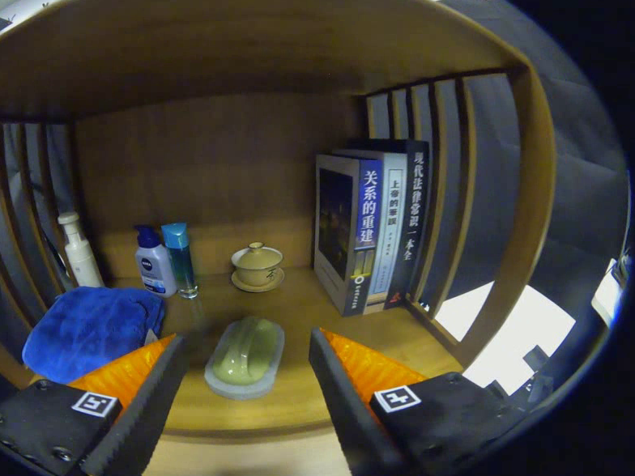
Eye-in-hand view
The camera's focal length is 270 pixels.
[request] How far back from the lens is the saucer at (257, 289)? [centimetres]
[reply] 42.7
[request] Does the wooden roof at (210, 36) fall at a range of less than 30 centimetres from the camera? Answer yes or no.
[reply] Yes
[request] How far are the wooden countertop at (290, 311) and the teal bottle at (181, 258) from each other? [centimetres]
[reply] 19.5
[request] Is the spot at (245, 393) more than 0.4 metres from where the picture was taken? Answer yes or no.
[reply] No
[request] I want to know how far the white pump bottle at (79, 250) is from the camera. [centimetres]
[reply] 29.1
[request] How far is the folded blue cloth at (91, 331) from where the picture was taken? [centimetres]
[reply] 21.0
